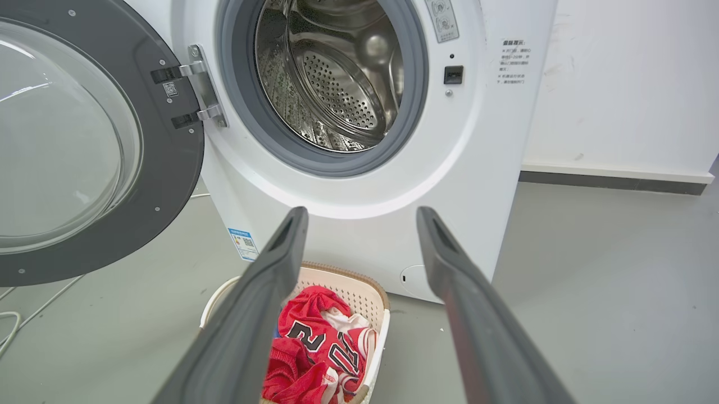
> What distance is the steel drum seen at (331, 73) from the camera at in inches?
It's 30.8 inches away.
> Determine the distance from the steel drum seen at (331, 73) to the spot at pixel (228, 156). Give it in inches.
It comes to 15.7 inches.
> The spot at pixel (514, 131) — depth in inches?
About 13.8 inches from the camera.
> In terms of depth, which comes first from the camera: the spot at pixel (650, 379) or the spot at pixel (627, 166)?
the spot at pixel (650, 379)
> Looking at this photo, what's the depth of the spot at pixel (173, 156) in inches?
Somewhere near 18.8 inches.
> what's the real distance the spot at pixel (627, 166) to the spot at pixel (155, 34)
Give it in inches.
My estimate is 49.5 inches.
